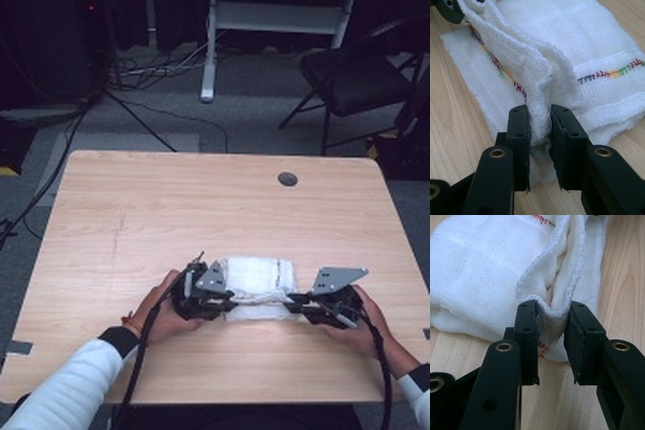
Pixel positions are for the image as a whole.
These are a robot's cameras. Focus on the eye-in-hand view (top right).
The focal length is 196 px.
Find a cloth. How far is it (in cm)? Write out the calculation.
Pixel: (606, 49)
Opposite edges: (480, 108), (614, 17)
Size in pixels = sqrt((614 - 480)^2 + (108 - 17)^2) = 162 px
True size: about 12.0 cm
Distance from the camera = focal length * true size / size in pixels = 196 * 12.0 / 162 = 14.5 cm
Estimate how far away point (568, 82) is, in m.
0.095
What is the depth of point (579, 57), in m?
0.131
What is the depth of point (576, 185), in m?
0.077
